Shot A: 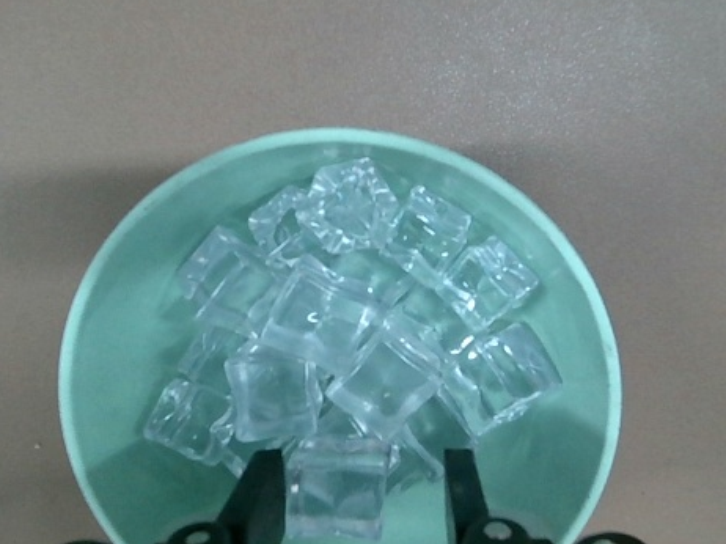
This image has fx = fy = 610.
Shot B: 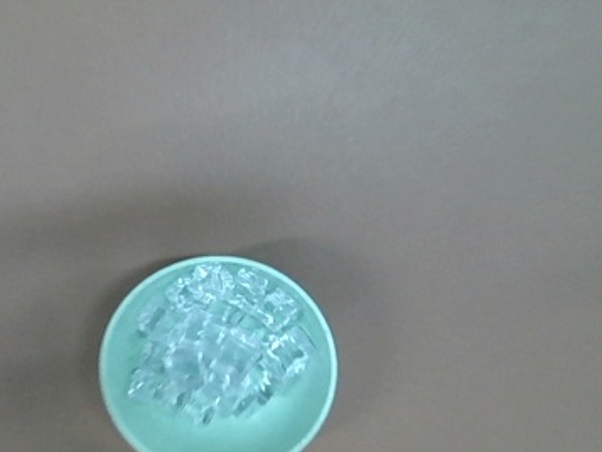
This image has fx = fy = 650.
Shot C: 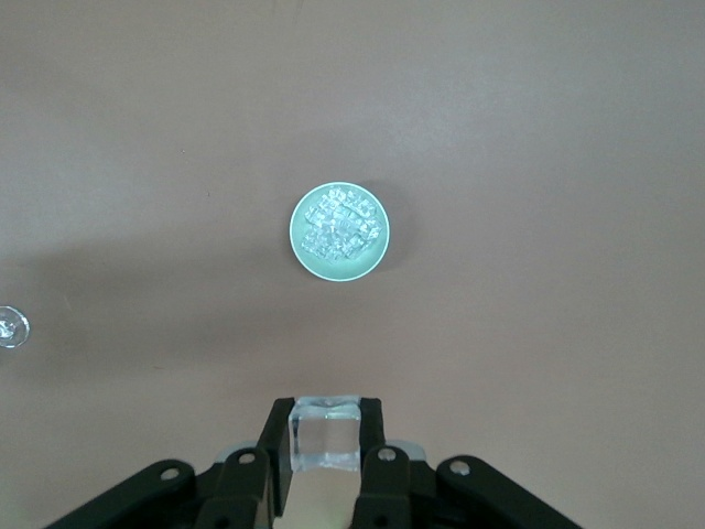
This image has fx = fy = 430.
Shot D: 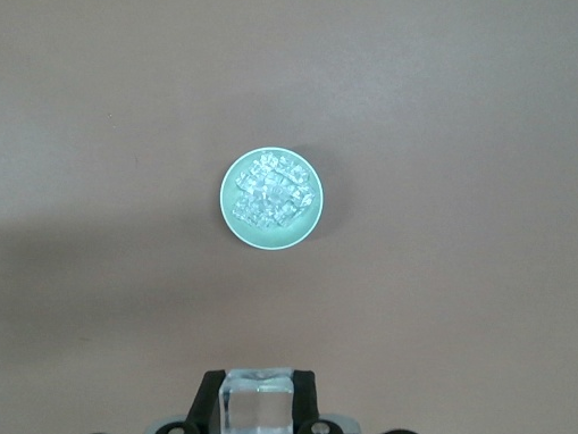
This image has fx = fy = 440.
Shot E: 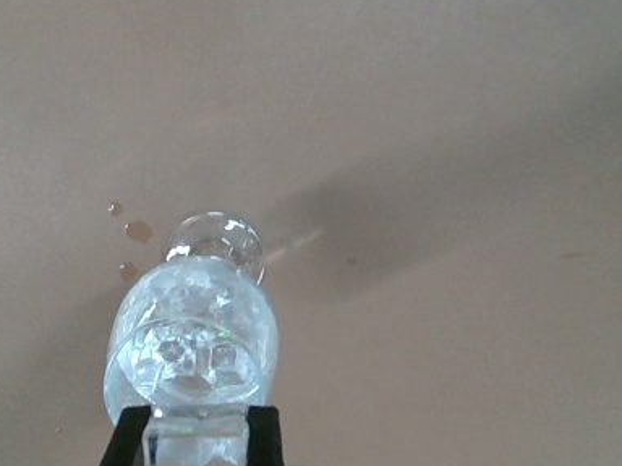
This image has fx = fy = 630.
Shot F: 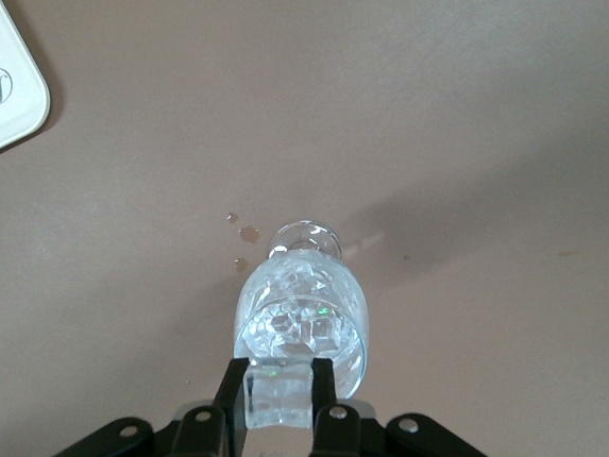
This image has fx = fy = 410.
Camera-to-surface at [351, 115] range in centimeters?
36.0
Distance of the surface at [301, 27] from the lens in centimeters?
34.8
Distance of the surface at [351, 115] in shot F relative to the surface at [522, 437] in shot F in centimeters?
36.7
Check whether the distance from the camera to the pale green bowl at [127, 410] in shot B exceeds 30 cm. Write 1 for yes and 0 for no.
1
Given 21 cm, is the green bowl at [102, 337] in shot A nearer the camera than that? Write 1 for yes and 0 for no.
1
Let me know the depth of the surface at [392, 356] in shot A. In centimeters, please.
16.1
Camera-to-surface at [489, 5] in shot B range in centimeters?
40.1
